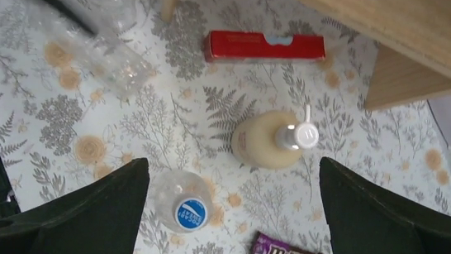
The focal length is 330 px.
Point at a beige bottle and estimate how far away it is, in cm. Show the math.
Pixel: (272, 140)
Edges: (265, 112), (284, 167)
Size in the image = √((284 − 265)² + (167 − 112)²) = 58 px
True size ≈ 7.4 cm
Distance = focal length × true size / size in the image = 330 × 7.4 / 58 = 42.1 cm
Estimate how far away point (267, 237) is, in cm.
50.7
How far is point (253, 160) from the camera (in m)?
0.436
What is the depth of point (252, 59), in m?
0.508
